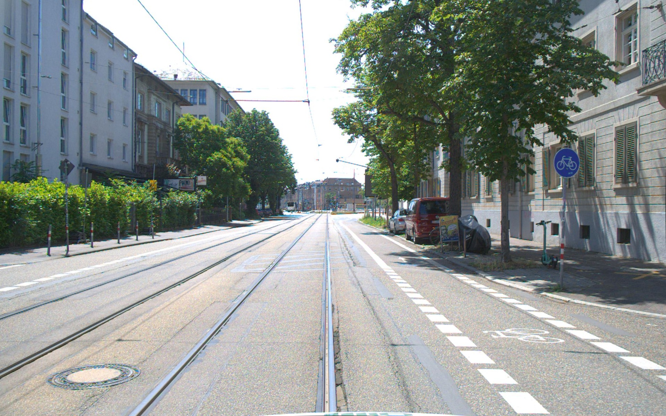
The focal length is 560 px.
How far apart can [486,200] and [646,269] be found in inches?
725

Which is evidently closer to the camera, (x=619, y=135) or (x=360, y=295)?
(x=360, y=295)

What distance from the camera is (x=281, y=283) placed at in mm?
11348

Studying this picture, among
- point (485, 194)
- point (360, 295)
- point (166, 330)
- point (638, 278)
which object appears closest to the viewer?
point (166, 330)

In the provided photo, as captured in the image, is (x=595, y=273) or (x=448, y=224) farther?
(x=448, y=224)

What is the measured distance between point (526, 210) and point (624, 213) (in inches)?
356

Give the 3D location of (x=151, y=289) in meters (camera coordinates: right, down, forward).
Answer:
(-3.48, 1.51, 10.40)

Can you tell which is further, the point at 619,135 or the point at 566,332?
the point at 619,135

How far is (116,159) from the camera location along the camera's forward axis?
146ft

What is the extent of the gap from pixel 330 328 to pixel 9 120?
29.1 meters

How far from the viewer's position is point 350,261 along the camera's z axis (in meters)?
16.8

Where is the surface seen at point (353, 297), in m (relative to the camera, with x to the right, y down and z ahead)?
(0.26, 1.54, 9.73)

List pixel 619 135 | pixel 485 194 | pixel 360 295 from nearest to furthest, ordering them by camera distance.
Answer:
pixel 360 295, pixel 619 135, pixel 485 194

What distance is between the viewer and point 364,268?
14.6 meters

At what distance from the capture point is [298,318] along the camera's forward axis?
7.84 meters

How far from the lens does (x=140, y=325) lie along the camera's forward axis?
7165mm

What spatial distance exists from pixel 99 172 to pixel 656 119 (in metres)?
35.0

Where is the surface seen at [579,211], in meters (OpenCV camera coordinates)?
(8.63, 0.25, 20.09)

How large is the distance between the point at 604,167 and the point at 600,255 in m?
2.75

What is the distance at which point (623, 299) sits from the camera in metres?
10.6

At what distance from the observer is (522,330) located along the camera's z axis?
722 centimetres

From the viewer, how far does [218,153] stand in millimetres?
55019

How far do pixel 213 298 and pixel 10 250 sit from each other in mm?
13417
